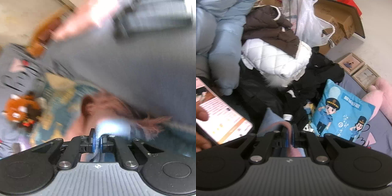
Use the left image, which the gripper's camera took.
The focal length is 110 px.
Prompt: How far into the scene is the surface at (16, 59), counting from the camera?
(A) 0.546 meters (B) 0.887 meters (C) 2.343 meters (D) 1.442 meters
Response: A

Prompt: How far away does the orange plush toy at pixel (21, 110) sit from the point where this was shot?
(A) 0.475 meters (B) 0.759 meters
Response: A

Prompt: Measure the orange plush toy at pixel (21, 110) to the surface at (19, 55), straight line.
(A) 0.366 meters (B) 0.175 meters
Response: A

